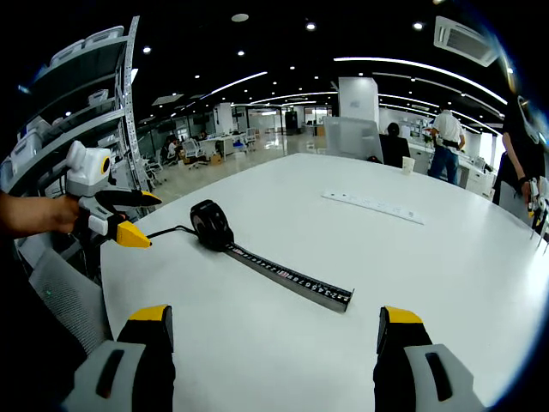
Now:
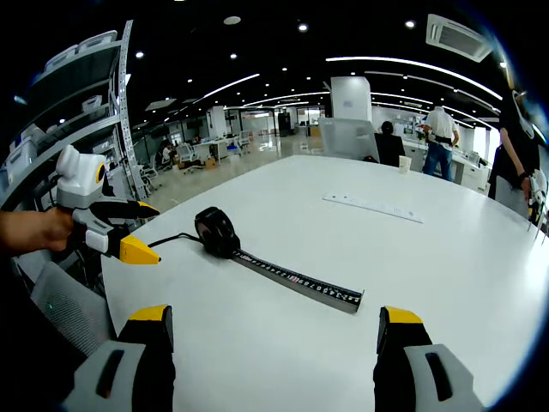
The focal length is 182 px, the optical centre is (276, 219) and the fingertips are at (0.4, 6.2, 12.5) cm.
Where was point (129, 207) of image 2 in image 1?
[132, 196]
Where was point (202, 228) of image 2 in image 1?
[196, 221]
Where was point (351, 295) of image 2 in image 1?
[340, 293]
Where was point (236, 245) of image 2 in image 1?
[229, 239]
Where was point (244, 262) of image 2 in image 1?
[236, 255]
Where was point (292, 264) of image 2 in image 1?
[283, 260]
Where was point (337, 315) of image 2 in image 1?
[327, 313]
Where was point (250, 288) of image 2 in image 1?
[243, 283]
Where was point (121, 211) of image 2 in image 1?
[124, 199]
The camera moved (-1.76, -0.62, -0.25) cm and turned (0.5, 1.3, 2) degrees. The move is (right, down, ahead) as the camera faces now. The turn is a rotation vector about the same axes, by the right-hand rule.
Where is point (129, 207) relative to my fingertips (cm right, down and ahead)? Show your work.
Match in image 1: (132, 196)
Lens distortion: too large to triangulate
Depth ≈ 21.2 cm
Right of the camera ≈ -22.7 cm
Down from the camera ≈ -1.9 cm
Offset = (right, down, depth) - fingertips = (-22.7, -1.9, 21.2) - (0.4, 6.2, 12.5) = (-23.1, -8.1, 8.7) cm
If I closed now, would that point be between the fingertips? no
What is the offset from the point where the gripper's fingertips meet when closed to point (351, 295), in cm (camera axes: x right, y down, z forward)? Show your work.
Match in image 1: (340, 293)
Lens distortion: too large to triangulate
Depth ≈ 21.1 cm
Right of the camera ≈ 9.8 cm
Down from the camera ≈ 10.0 cm
Offset = (right, down, depth) - fingertips = (9.8, 10.0, 21.1) - (0.4, 6.2, 12.5) = (9.4, 3.8, 8.6) cm
If I closed now, would that point be between the fingertips? no
